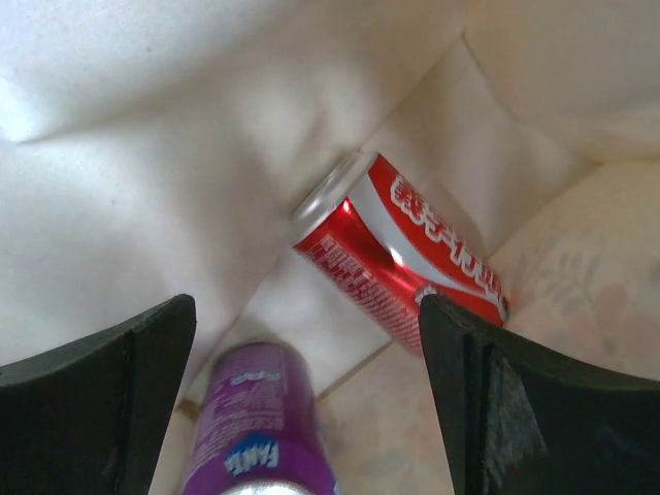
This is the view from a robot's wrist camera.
Q1. How far into the scene is the red cola can near x=397, y=257, counting from the camera? In millimetres, please.
A1. The camera's distance to the red cola can near x=397, y=257 comes out to 186 millimetres.

Q2. I want to know how far the purple can near x=258, y=438 is from the camera. In millimetres, please.
A2. Looking through the camera, the purple can near x=258, y=438 is about 168 millimetres away.

Q3. depth of pixel x=490, y=237
In millimetres, please.
A3. From the lens, pixel x=490, y=237 is about 265 millimetres away.

Q4. distance from camera to pixel x=473, y=158? In millimetres, please.
A4. Seen from the camera, pixel x=473, y=158 lies at a depth of 251 millimetres.

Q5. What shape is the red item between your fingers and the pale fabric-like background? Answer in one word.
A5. Cylinder

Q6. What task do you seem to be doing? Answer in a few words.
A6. Picking up a drink can

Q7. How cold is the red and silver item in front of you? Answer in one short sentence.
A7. I can't tell its temperature from a photo.

